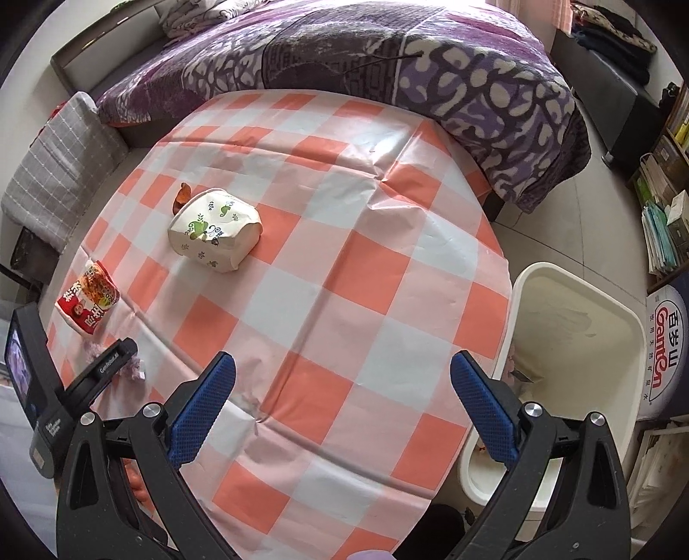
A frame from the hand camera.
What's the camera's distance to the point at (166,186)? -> approximately 30.2 cm
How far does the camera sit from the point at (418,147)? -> approximately 27.5 cm
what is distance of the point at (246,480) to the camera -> approximately 15.9 cm
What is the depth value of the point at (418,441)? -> approximately 16.2 cm
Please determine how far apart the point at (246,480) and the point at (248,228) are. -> approximately 21.5 cm
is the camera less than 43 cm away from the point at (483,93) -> yes
